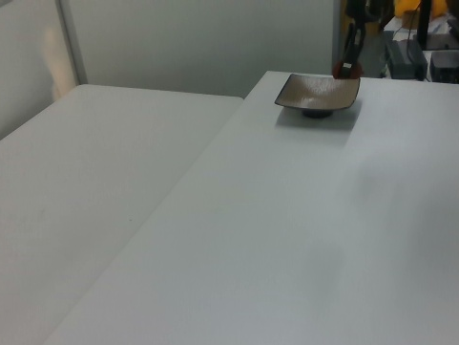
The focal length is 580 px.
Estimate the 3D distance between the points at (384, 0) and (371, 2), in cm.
3.2
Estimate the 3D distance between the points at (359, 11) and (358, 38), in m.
0.051
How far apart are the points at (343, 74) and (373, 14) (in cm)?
14.0
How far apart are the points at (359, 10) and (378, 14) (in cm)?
4.3
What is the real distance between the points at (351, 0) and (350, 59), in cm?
11.7
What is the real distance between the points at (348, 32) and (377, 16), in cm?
6.4
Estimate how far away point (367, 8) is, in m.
1.152
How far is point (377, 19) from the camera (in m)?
1.176
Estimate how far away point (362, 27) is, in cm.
117.4
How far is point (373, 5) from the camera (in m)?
1.148
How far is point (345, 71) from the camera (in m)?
1.254
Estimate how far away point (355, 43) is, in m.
1.172
